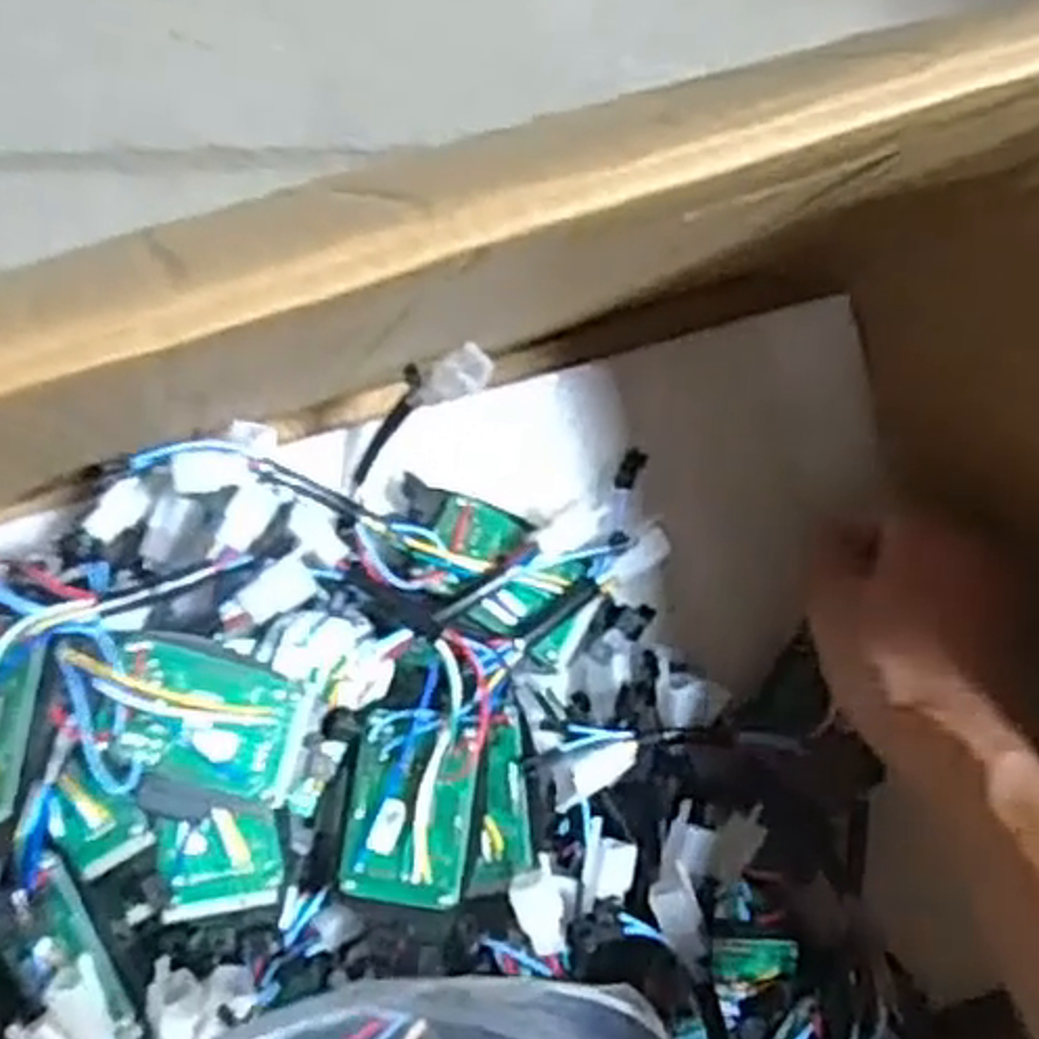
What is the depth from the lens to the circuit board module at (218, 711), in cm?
53.9
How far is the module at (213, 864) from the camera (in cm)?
54.3
